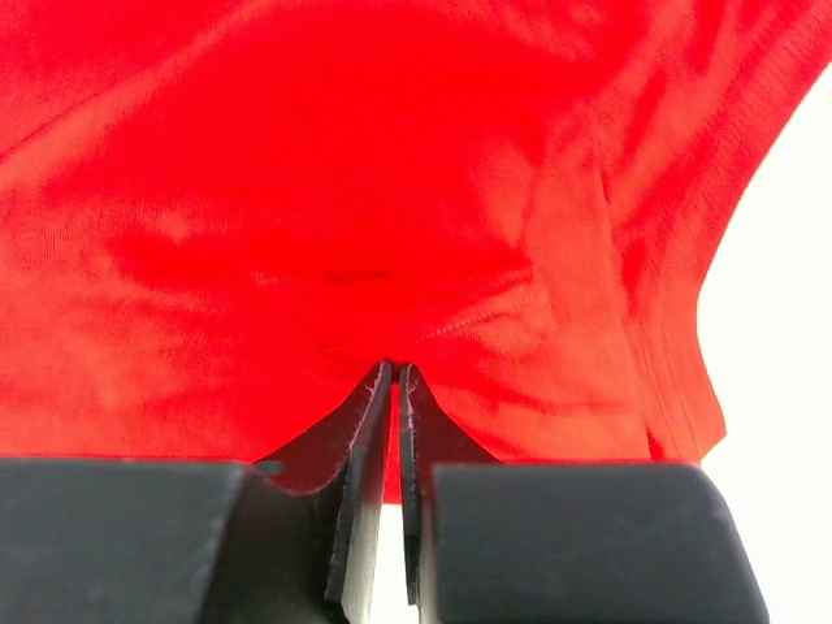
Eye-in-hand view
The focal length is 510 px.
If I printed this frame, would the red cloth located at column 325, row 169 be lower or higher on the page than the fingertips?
Higher
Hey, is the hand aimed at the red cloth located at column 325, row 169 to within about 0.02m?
Nope
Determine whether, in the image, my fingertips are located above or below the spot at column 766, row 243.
Below
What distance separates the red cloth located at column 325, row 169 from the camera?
0.159m
